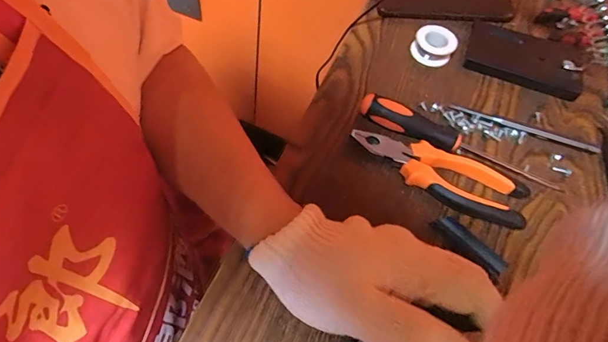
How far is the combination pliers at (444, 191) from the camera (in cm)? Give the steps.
Edge pixels: (351, 137), (523, 216)
Real span across the view ~ 16.8 cm
Span in the image = sqrt((523 - 351)**2 + (216 - 137)**2) = 189 px
Focal length ~ 410 px
Distance from the camera = focal length * real span / span in the image = 410 * 16.8 / 189 = 36.4 cm
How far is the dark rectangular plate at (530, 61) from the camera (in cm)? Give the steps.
Edge pixels: (467, 41), (582, 78)
Real span across the view ~ 13.0 cm
Span in the image = sqrt((582 - 467)**2 + (78 - 41)**2) = 121 px
Distance from the camera = focal length * real span / span in the image = 410 * 13.0 / 121 = 44.0 cm
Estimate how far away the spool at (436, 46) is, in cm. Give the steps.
Edge pixels: (415, 34), (454, 52)
Real span across the view ~ 4.8 cm
Span in the image = sqrt((454 - 415)**2 + (52 - 34)**2) = 43 px
Distance from the camera = focal length * real span / span in the image = 410 * 4.8 / 43 = 45.8 cm
